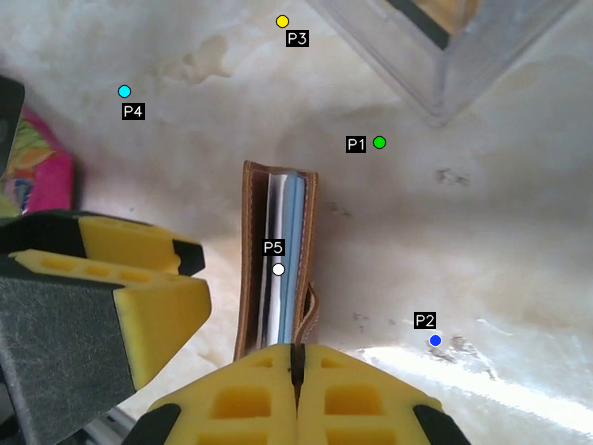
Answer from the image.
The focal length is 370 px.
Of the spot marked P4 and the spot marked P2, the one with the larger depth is the spot marked P4.
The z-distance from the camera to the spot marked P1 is 166 mm.
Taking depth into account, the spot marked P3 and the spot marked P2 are 175 mm apart.
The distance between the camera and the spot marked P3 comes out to 191 mm.
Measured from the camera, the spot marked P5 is 136 mm away.
